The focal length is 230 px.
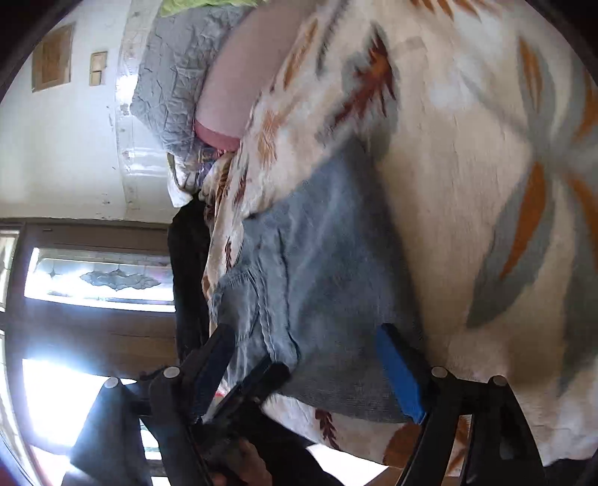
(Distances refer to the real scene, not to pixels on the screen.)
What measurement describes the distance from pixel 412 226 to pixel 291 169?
18.0cm

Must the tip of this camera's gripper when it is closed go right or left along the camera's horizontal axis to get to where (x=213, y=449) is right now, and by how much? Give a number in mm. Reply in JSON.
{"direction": "left", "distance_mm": 66}

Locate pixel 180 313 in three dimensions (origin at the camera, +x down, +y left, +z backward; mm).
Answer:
(172, 424, -703)

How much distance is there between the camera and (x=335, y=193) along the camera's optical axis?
154mm

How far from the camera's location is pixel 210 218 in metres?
0.782

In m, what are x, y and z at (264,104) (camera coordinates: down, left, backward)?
(-0.334, 0.083, -0.397)

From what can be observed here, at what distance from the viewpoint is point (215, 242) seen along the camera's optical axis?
0.595 meters

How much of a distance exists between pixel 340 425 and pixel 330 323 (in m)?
0.090

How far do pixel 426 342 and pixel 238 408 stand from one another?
5.81 inches

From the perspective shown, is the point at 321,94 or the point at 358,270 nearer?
the point at 358,270

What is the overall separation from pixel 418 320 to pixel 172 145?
0.825m

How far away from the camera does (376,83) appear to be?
0.439 feet

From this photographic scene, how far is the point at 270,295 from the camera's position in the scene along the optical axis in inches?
9.03

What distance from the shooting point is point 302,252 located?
0.623ft

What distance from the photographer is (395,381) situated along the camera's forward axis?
0.081 m

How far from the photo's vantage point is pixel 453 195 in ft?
0.295

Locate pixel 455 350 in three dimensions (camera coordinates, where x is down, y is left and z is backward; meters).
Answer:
(0.040, -0.070, -0.084)

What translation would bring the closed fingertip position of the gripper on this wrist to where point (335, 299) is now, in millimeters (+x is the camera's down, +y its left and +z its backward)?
(-13, -20, -20)

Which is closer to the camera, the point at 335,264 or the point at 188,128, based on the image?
the point at 335,264

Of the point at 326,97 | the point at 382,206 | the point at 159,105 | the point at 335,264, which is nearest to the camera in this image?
the point at 382,206

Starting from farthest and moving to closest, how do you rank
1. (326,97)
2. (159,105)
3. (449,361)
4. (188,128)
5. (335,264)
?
(188,128) > (159,105) > (326,97) > (335,264) > (449,361)

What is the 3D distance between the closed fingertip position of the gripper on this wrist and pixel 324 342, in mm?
36

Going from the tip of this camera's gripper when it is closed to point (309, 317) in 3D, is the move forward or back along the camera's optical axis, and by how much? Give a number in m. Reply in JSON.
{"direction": "forward", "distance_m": 0.041}

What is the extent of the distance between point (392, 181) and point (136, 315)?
137.6 cm

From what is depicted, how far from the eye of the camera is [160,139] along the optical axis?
22.77 inches

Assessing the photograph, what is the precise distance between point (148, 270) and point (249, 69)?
4.005 ft

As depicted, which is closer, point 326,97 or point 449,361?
point 449,361
